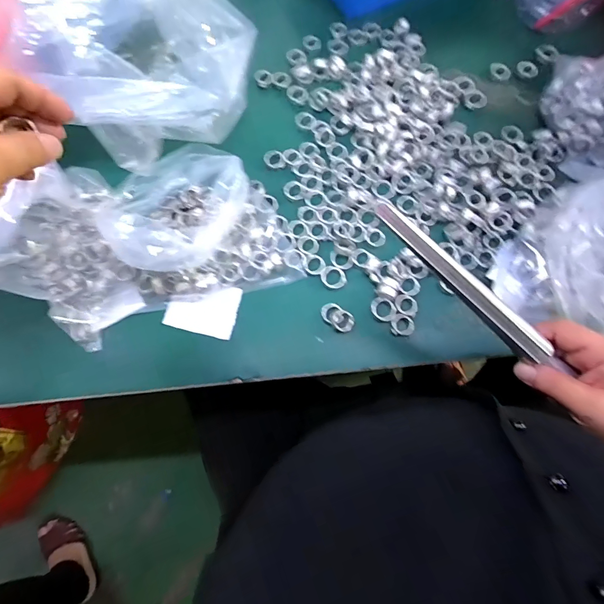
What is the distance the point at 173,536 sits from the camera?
93.3cm

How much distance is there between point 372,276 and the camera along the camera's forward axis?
380mm

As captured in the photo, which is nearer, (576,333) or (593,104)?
(576,333)

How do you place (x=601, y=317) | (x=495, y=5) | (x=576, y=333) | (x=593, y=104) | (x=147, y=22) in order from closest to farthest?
(x=576, y=333), (x=601, y=317), (x=147, y=22), (x=593, y=104), (x=495, y=5)

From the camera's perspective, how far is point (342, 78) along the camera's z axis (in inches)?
17.74

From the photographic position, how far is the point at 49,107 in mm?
214

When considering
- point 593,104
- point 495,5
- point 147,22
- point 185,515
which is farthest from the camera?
point 185,515

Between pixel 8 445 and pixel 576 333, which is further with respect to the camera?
pixel 8 445

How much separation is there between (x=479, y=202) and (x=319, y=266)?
19.5 cm

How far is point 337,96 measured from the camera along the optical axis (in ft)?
1.414

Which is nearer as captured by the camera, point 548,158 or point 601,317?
point 601,317

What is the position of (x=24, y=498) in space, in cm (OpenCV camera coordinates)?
(-72.4, 50.8, 92.5)

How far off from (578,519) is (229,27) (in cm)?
51.3

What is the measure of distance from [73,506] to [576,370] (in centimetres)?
116.9

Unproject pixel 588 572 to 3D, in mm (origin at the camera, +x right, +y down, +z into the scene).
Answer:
(125, 118, 163)

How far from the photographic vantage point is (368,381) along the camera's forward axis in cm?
46.9

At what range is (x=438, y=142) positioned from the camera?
1.385 feet

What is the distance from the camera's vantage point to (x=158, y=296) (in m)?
0.379

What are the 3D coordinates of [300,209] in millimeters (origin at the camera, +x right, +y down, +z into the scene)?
(-2, -106, 401)

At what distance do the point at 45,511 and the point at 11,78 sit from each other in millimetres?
1131

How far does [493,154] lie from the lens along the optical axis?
1.354ft

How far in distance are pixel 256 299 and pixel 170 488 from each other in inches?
32.58

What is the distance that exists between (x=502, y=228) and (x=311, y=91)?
0.283m
